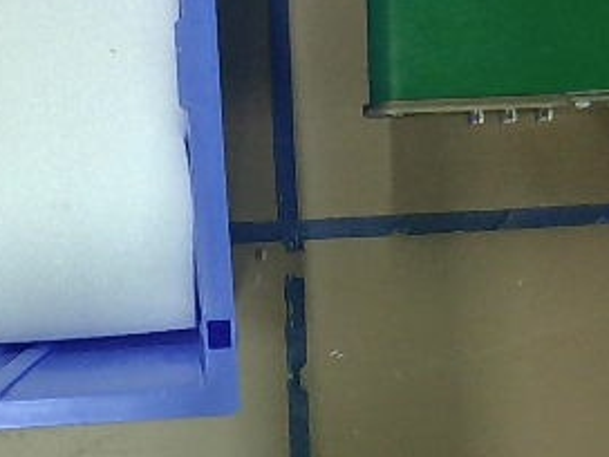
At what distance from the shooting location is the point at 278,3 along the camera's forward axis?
1.648ft

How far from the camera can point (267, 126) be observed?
0.50 meters

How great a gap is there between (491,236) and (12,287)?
9.02 inches

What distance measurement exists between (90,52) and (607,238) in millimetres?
261

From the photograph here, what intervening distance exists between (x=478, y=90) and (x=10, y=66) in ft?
0.66

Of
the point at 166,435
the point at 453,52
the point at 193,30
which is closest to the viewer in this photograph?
the point at 193,30

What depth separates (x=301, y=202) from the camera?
1.655ft

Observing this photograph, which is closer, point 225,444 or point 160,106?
point 160,106

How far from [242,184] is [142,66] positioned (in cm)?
7.7

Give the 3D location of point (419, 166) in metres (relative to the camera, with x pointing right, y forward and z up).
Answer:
(0.055, 0.509, 0.029)

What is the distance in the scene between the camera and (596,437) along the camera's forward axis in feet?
1.71

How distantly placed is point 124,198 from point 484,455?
21.8 centimetres

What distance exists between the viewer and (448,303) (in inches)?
20.15

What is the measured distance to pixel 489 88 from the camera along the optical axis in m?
0.44

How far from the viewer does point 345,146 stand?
50.6cm

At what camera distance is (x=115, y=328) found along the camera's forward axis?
0.46 metres

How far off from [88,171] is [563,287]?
23.5 cm

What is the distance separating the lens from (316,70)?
0.50 meters

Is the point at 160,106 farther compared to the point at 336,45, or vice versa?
the point at 336,45

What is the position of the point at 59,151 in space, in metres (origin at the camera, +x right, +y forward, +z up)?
(-0.109, 0.459, 0.035)

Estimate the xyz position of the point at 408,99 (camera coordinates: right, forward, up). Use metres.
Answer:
(0.042, 0.436, 0.052)

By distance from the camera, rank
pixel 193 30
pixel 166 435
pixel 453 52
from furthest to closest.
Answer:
1. pixel 166 435
2. pixel 453 52
3. pixel 193 30

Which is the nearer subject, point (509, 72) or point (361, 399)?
point (509, 72)
